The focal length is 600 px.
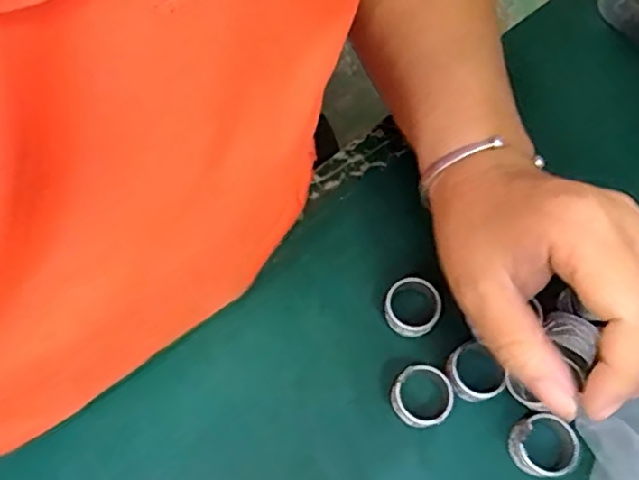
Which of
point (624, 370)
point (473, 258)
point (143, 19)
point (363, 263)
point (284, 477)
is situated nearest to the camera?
point (143, 19)

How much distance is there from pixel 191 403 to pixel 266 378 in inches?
1.53

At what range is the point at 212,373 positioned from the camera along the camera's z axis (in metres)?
0.306

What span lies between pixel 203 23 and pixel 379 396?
0.671 feet

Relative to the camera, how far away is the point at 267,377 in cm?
30.6

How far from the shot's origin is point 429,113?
0.917 ft

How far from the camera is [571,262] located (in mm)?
209

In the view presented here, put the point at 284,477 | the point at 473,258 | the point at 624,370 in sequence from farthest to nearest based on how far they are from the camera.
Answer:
the point at 284,477 > the point at 473,258 > the point at 624,370

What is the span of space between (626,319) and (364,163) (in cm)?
18.7

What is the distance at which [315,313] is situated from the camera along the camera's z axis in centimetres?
32.0

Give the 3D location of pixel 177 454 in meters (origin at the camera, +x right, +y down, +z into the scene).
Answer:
(-0.069, 0.103, 0.292)

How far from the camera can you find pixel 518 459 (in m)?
0.287

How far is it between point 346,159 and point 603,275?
18.3 centimetres

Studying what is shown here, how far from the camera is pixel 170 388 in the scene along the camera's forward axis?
30.3 cm

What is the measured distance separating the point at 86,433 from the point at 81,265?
0.448ft

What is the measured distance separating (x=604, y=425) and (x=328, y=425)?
0.123m

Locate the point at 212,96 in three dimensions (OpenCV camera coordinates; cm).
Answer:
(-3.3, -4.4, 18.5)

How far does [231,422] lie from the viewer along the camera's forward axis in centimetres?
29.8

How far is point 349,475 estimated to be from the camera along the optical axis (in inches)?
11.37

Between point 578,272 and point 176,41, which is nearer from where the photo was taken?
point 176,41

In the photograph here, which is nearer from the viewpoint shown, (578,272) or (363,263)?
(578,272)

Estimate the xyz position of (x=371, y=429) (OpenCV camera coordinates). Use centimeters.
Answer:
(2.5, 9.3, 29.7)
